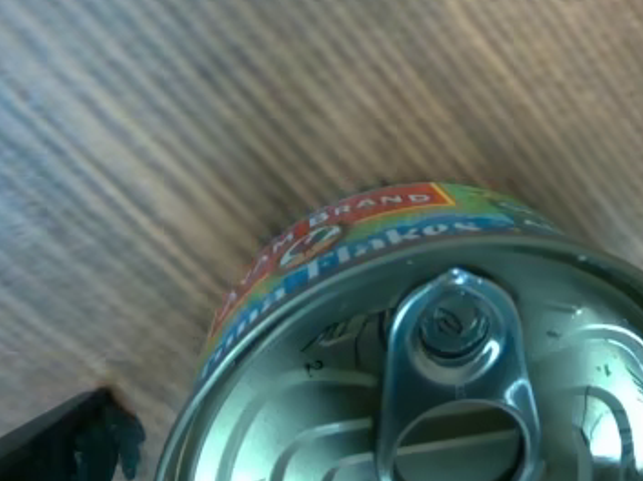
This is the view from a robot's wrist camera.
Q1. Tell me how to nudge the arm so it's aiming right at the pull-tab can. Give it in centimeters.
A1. The lateral and vertical move bringing the gripper in line with the pull-tab can is 0.9 cm to the right and 2.0 cm up.

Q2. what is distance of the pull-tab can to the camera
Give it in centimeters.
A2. The pull-tab can sits 7.4 cm from the camera.

